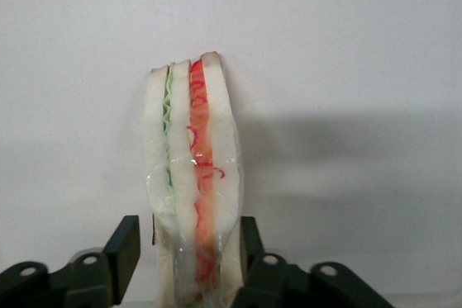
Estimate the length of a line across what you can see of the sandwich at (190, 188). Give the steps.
Actual size: about 4.7 cm
Edges: (147, 192), (241, 184)
Apparent size = sqrt((241 - 147)^2 + (192 - 184)^2) = 94 px
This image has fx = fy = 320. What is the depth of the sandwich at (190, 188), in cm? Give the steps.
Distance = focal length * actual size / apparent size = 320 * 4.7 / 94 = 16.0 cm
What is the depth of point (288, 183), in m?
0.221
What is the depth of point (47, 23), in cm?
21.6
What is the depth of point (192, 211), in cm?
15.1
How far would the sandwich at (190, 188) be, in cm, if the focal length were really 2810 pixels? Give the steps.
Distance = focal length * actual size / apparent size = 2810 * 4.7 / 94 = 140.5 cm
